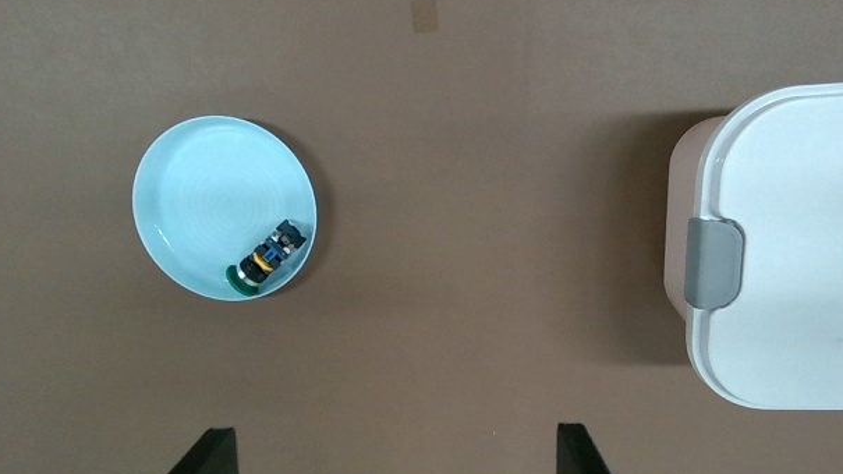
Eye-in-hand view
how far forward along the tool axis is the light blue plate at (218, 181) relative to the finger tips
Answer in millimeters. 384
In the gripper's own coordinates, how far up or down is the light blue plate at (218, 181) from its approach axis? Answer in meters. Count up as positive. 0.078
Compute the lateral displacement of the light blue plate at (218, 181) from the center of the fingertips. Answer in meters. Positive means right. -0.208
